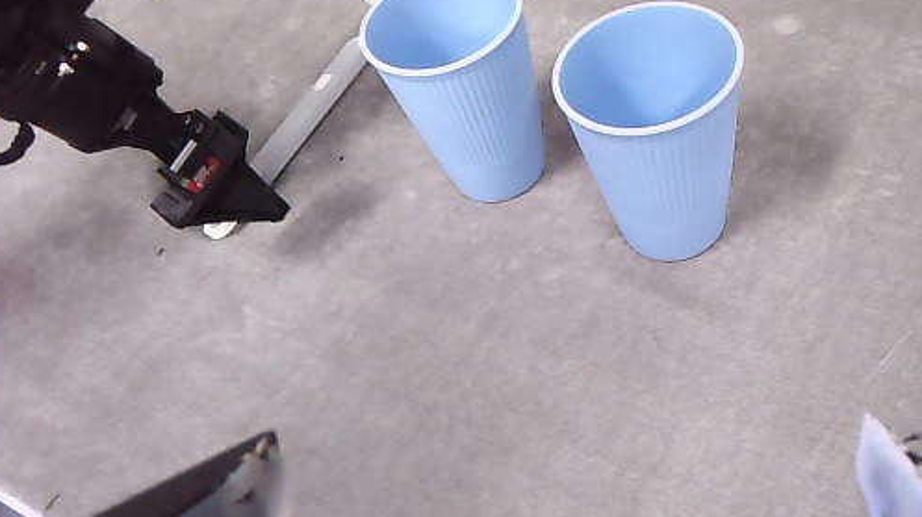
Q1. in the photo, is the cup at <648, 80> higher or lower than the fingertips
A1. Higher.

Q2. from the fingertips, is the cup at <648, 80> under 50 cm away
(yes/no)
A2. Yes.

